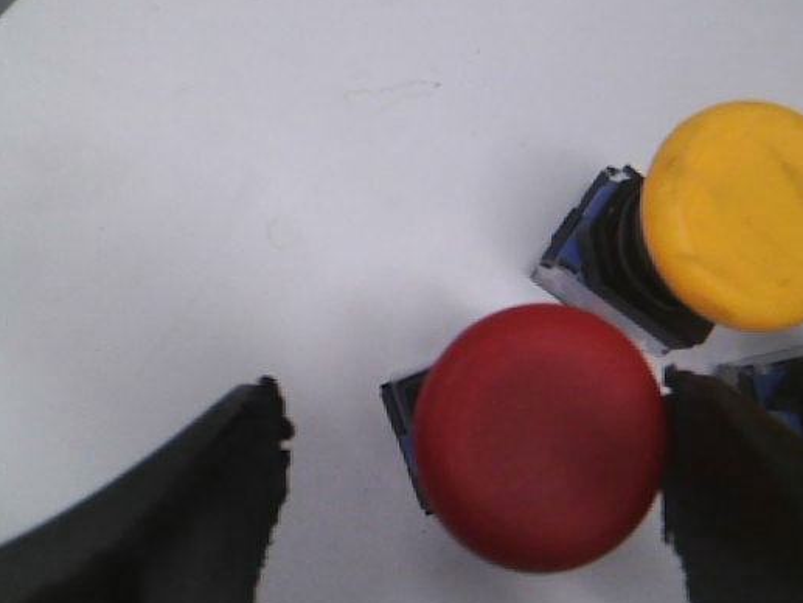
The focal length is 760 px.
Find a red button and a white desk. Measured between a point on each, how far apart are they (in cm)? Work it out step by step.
Red button: pixel (541, 437), depth ≈ 11.1 cm
White desk: pixel (283, 104), depth ≈ 18.8 cm
Difference in the image plane ≈ 8.5 cm
Depth difference = 18.8 - 11.1 = 7.7 cm
Distance = sqrt(difference in the image plane^2 + depth difference^2) = sqrt(8.5^2 + 7.7^2) = 11.5 cm
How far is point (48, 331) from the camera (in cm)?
17.1
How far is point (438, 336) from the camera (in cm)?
18.5
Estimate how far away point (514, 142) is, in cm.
19.7
